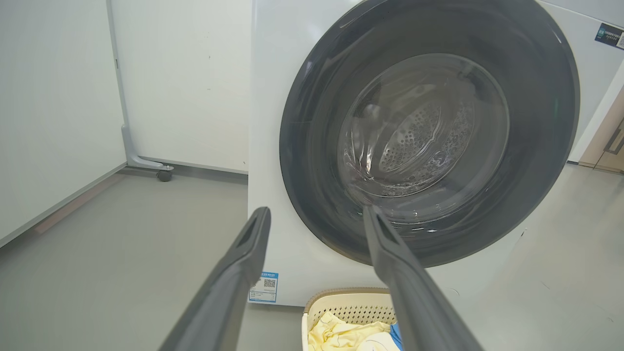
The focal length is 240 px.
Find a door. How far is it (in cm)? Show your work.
Location: (536, 161)
Edges: (280, 133), (575, 133)
Span in pixels = 575 − 280 = 295 px
Physical span ≈ 39.6 cm
Depth = focal length × physical span / span in pixels = 240 × 39.6 / 295 = 32.2 cm
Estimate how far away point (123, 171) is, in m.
0.997
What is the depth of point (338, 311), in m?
0.474
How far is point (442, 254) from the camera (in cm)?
41.5
